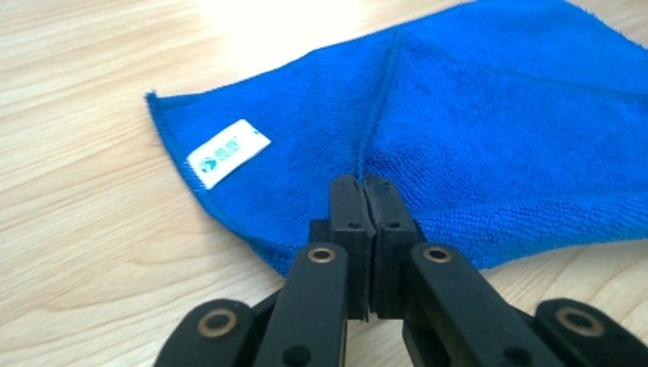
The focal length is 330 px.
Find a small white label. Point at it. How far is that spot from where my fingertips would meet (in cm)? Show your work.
Where the fingertips would meet: at (354, 202), depth ≈ 11.2 cm
Small white label: at (239, 141), depth ≈ 15.4 cm
Forward = object depth - fingertip depth = 15.4 - 11.2 = 4.2 cm
Right of the fingertips ≈ -5.0 cm
Down from the fingertips ≈ -2.6 cm
Straight-line distance = sqrt(forward^2 + right^2 + down^2) = sqrt(4.2^2 + (-5.0)^2 + (-2.6)^2) = 7.0 cm
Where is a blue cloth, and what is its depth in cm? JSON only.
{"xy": [480, 103], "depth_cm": 17.9}
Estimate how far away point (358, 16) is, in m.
0.224
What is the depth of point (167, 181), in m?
0.144
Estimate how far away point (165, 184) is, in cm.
14.3
